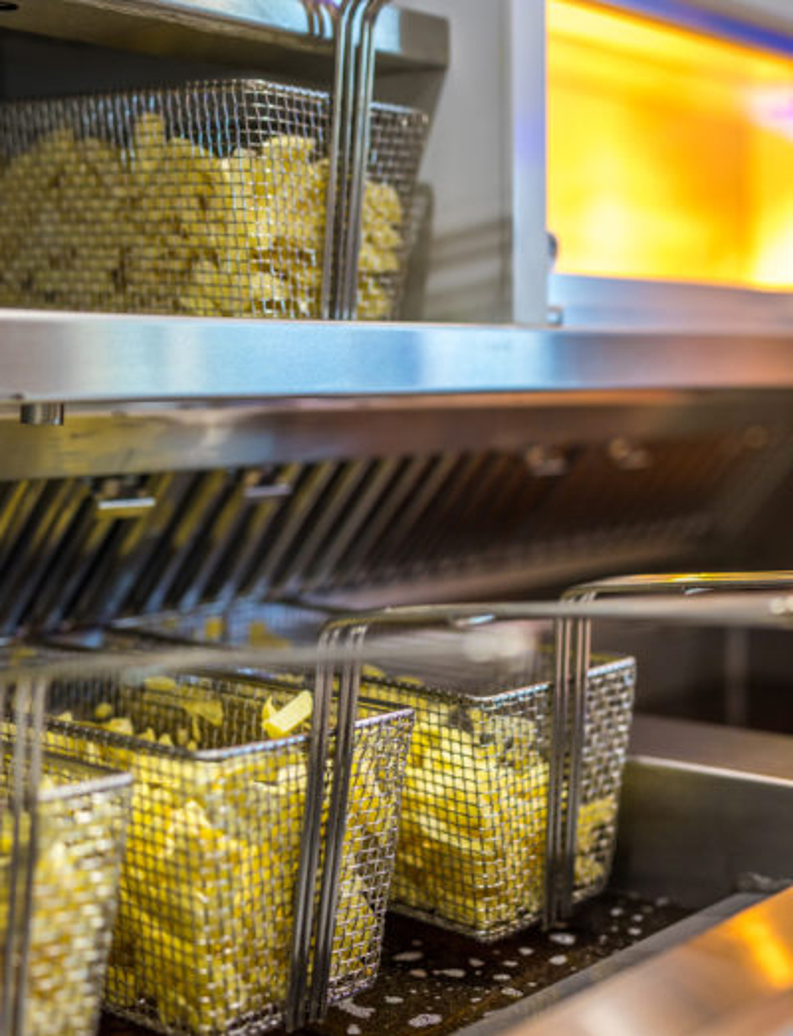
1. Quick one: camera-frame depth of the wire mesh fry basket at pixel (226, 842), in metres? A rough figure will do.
1.2 meters.
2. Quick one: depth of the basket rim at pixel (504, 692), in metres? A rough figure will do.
1.4 meters.
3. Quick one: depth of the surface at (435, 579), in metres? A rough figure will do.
1.9 meters.
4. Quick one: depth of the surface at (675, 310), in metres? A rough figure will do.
1.6 meters.
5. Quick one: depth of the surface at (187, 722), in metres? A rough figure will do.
1.4 meters.
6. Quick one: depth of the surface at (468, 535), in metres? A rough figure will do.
1.9 meters.
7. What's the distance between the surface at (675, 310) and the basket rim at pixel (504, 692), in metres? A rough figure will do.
0.4 meters.
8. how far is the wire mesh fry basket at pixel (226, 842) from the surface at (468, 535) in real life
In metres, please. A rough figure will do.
0.7 meters.
